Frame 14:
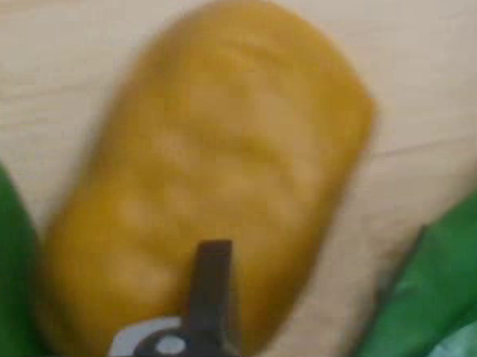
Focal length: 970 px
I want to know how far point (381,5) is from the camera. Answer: 26 cm
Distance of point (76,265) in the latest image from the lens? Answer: 21 cm
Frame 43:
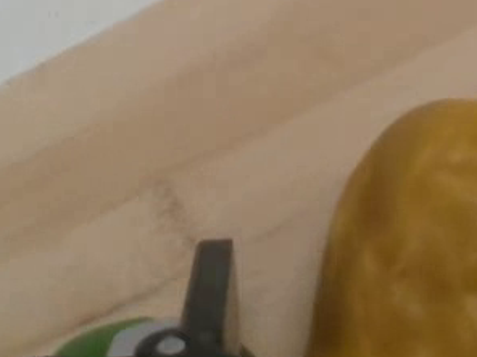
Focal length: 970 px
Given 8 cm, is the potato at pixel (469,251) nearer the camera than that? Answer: No
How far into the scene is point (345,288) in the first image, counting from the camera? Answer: 25 cm
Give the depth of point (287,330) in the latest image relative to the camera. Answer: 24 cm
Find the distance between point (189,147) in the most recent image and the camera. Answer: 25 cm
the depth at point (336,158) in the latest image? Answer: 24 cm
